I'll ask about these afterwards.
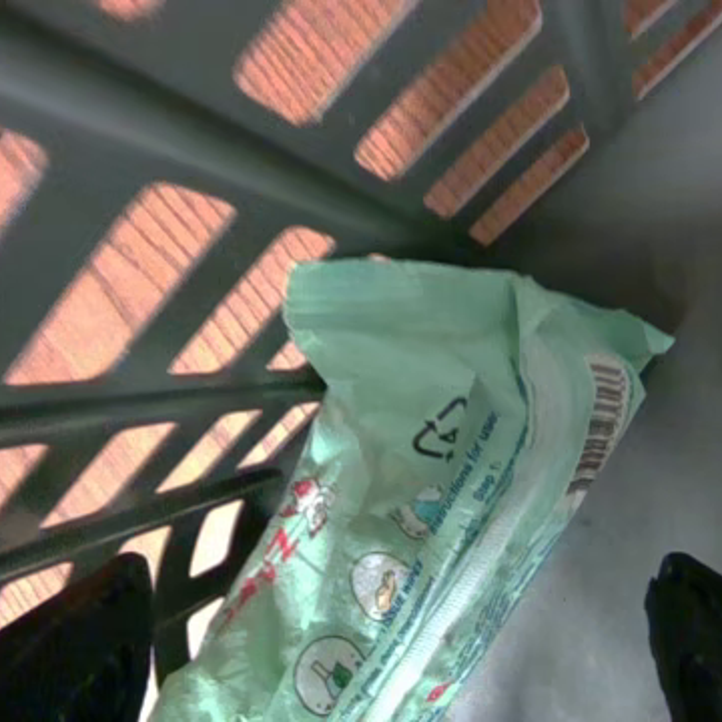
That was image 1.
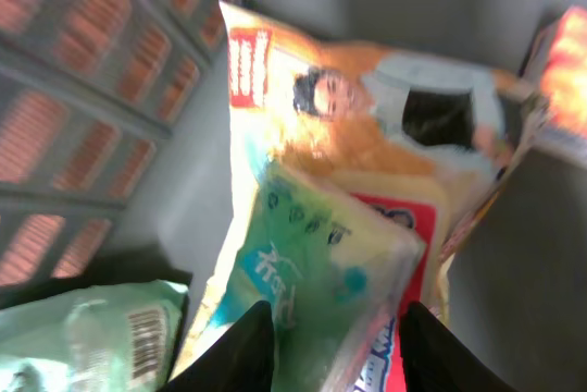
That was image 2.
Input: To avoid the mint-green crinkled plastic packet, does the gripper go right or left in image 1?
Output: left
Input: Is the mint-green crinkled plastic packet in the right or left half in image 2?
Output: left
